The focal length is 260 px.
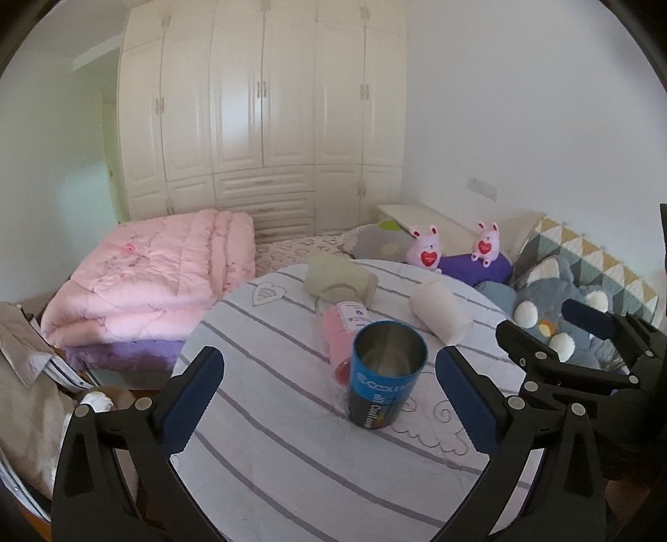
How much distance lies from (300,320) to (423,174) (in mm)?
1814

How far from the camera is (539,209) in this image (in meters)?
0.88

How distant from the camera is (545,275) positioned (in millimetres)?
644

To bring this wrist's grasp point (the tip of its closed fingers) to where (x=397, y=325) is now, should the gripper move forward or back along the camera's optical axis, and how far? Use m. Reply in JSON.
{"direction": "forward", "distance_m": 0.096}

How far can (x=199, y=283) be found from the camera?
0.80 meters

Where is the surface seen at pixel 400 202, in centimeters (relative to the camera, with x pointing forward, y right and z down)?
(218.4, 65.5, -64.6)

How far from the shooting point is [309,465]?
0.20 meters

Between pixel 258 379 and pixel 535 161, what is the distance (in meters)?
1.39

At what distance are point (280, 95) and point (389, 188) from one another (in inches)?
47.28

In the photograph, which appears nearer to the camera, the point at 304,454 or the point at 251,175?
the point at 304,454

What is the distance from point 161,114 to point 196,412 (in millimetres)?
2131

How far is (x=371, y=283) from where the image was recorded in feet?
1.30

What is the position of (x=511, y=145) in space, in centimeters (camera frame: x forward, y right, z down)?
(95.7, 95.8, -67.2)

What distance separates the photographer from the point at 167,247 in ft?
3.21

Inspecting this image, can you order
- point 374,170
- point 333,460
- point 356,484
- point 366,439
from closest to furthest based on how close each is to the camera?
point 356,484
point 333,460
point 366,439
point 374,170

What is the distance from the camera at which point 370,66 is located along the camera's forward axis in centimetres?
153.6

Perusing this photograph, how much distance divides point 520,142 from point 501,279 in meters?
0.75

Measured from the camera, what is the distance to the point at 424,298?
358 millimetres

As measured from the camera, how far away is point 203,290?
775 mm

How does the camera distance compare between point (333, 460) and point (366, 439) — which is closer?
point (333, 460)

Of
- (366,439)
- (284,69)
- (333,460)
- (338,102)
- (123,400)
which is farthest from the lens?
(338,102)

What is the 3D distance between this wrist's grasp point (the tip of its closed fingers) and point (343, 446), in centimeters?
16.5

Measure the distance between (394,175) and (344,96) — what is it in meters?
0.80

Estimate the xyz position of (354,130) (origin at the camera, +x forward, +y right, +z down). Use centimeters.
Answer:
(180.0, 21.1, -114.2)

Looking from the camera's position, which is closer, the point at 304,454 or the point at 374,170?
the point at 304,454

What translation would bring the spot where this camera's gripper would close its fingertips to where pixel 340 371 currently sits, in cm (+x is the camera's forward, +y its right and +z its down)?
(13.7, 1.4, 7.1)

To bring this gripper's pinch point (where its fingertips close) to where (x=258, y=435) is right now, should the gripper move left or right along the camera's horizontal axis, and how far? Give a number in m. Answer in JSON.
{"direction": "left", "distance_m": 0.072}
